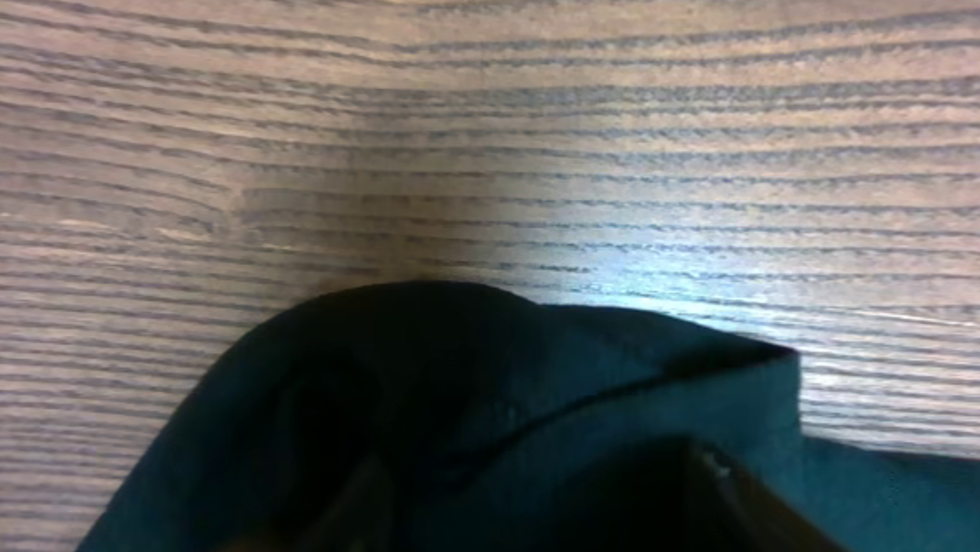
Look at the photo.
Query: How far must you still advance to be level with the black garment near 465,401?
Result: 0.012 m
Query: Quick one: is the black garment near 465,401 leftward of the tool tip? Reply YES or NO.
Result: YES
